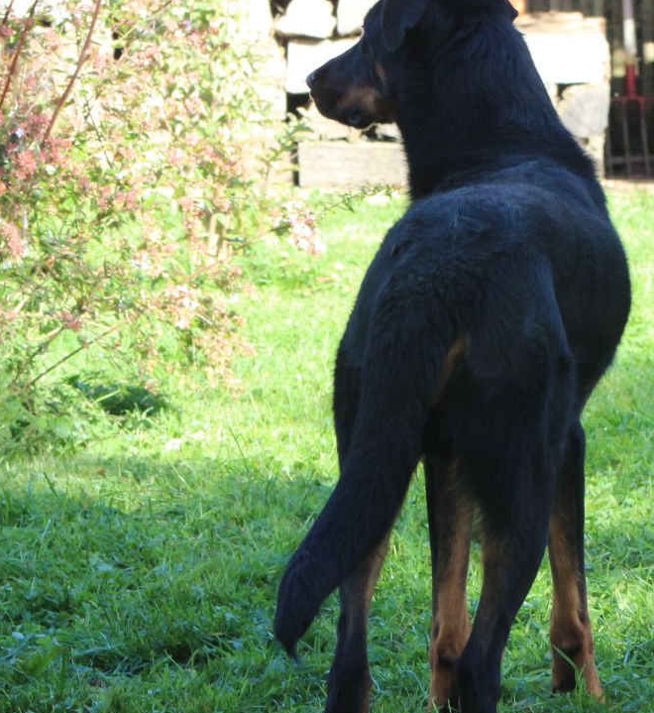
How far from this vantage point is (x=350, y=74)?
3462 millimetres

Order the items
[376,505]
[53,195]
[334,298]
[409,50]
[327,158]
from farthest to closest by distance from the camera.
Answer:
1. [327,158]
2. [334,298]
3. [53,195]
4. [409,50]
5. [376,505]

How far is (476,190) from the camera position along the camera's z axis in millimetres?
2715

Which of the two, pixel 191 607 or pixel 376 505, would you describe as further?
pixel 191 607

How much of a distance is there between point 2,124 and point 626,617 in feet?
9.87

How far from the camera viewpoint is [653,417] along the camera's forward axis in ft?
18.2

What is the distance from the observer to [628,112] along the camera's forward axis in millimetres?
14659

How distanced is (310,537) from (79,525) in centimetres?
215

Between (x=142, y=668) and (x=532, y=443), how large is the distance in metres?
1.48

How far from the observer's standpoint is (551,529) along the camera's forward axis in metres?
3.02

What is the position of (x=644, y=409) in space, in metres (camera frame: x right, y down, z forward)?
(1.41, 0.23, 5.70)

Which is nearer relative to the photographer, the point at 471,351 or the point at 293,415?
the point at 471,351

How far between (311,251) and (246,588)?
2252 mm

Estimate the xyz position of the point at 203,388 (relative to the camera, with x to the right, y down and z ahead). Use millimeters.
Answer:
(-588, 151, 6106)

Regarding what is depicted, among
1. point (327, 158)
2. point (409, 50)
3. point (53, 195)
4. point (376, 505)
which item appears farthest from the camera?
point (327, 158)

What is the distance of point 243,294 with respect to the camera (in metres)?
6.55

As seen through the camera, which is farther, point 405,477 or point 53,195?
point 53,195

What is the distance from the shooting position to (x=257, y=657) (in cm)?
341

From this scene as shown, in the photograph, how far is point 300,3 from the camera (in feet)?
35.7

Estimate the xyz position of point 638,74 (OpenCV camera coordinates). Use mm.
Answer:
(3598, -3249, 14708)

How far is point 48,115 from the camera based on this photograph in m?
5.24

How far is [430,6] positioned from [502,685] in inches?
68.4

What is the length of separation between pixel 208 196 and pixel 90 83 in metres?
0.88
